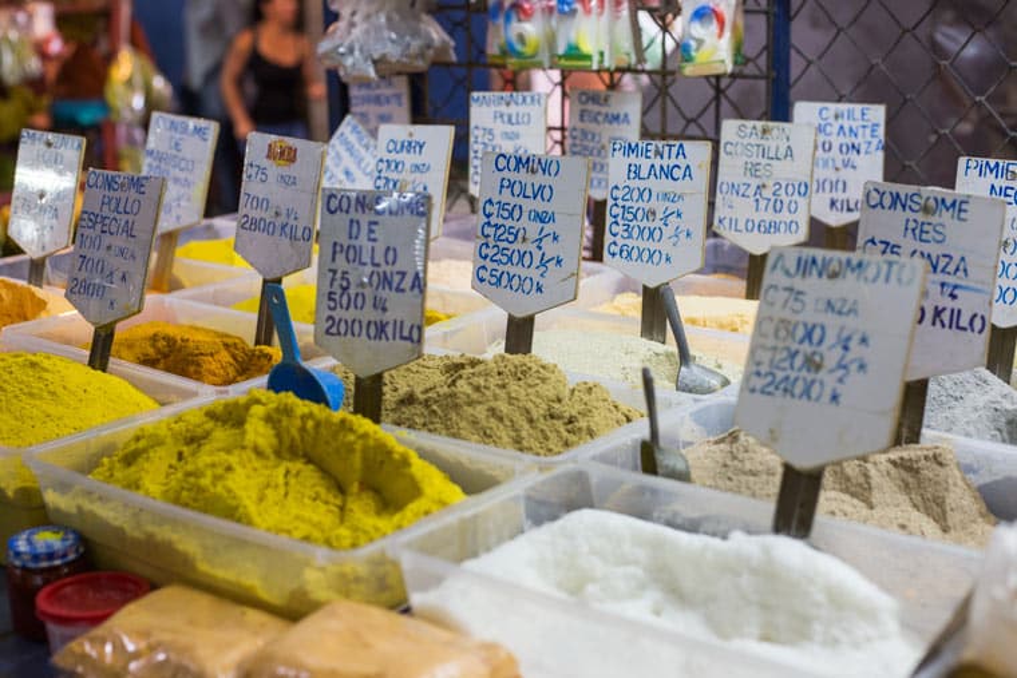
**Question:** Length of the straight line joining the red plastic lid at pixel (88, 597) and the white powder pile at pixel (616, 356)?
A) 43 centimetres B) 65 centimetres C) 100 centimetres
**Answer:** B) 65 centimetres

**Question:** What's the depth to the white powder pile at pixel (616, 356)?
A) 289 centimetres B) 451 centimetres C) 185 centimetres D) 119 centimetres
**Answer:** C) 185 centimetres

**Question:** What's the overall length of the red plastic lid at pixel (88, 597)?
A) 22 centimetres B) 9 centimetres C) 34 centimetres D) 14 centimetres
**Answer:** B) 9 centimetres

